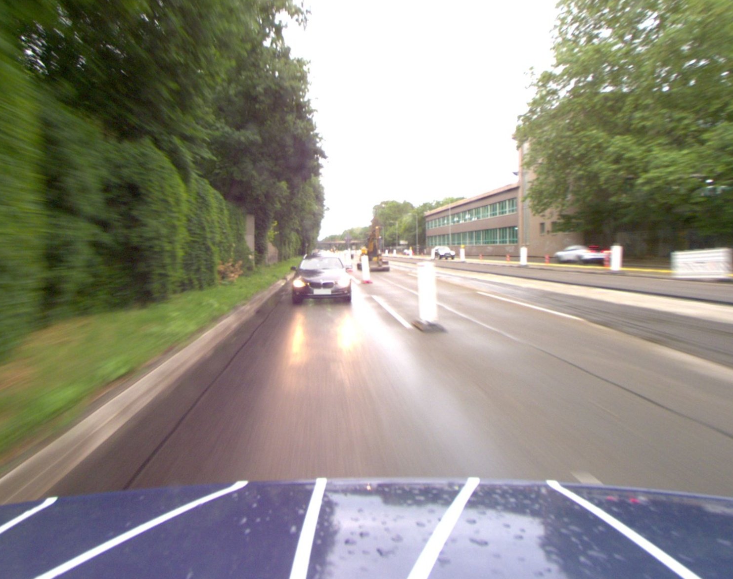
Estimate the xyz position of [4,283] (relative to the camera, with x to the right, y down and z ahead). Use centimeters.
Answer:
(-488, -7, 557)

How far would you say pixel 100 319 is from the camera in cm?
989

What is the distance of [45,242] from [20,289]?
1665 millimetres

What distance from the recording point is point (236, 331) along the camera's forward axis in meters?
9.45

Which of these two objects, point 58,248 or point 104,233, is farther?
point 104,233

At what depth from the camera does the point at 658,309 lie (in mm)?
11531

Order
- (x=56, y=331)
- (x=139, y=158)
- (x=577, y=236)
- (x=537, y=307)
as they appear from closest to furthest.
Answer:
(x=56, y=331)
(x=139, y=158)
(x=537, y=307)
(x=577, y=236)

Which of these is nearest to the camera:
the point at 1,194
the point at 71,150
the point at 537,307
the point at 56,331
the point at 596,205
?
the point at 1,194

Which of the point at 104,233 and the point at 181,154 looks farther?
the point at 181,154

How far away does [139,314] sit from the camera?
34.9 feet

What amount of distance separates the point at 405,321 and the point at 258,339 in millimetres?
3448

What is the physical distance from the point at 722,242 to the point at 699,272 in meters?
20.1

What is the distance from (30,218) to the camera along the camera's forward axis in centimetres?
596

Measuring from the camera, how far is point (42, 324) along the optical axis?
7.60m

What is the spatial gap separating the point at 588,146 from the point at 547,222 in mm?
21383

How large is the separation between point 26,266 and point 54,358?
1364 millimetres

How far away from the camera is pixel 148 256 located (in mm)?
10810

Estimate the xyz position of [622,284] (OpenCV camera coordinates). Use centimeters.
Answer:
(885, -27, 1691)

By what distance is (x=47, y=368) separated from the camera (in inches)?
214

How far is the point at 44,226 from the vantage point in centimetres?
717

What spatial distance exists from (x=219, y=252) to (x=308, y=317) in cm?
726

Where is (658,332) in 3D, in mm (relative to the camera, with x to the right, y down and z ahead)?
(5212, 732, 8868)

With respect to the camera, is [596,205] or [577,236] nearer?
[596,205]
